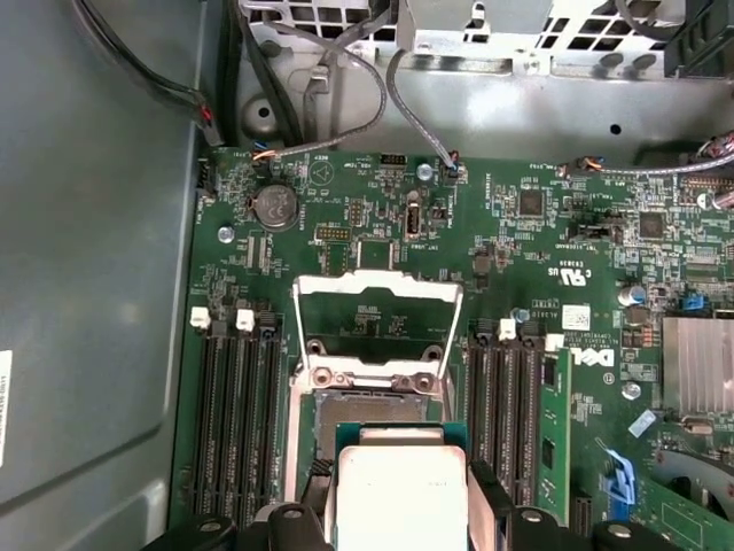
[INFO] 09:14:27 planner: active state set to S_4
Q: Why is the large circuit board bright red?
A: The large circuit board is green, not red.
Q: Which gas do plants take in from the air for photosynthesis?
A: Carbon dioxide
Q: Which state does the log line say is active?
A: S_4
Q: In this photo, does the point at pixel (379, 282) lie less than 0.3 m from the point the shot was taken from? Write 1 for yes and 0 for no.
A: 1
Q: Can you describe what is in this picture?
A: A gripper holds a processor with a shiny metal top over an open socket on a computer motherboard, with memory slots on both sides.
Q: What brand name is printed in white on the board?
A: The white marking on the board reads DELL.
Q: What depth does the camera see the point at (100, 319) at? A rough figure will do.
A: Looks like 0.15 m.
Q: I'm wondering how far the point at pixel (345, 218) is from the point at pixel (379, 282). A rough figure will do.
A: Approximately 0.07 m.
